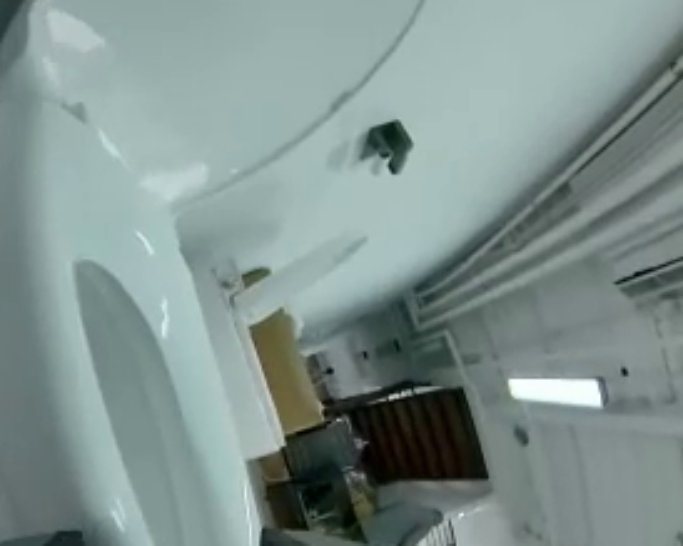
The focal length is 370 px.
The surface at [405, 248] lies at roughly 300.0 centimetres from the camera.
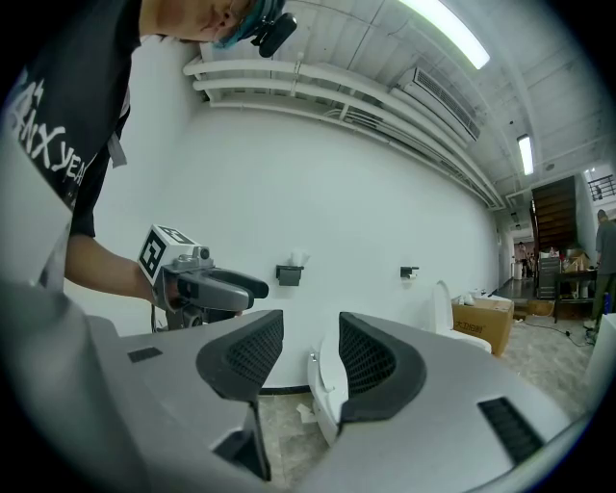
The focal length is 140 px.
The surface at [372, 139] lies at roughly 148.8 centimetres from the camera.
